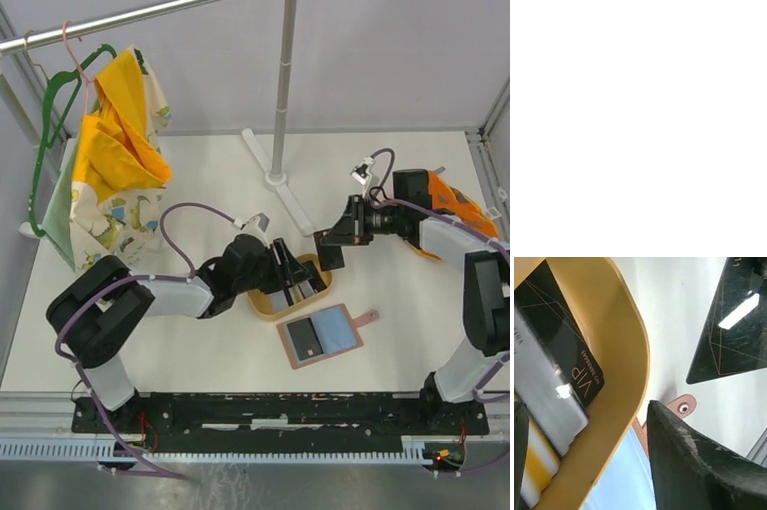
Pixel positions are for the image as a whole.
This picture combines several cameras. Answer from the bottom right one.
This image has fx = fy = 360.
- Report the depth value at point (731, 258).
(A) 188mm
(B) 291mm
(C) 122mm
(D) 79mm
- C
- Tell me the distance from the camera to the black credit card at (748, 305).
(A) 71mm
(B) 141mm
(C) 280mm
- B
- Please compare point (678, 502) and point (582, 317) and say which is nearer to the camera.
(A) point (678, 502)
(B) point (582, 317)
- A
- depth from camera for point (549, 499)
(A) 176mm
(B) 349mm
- A
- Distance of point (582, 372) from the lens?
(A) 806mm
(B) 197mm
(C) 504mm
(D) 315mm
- B
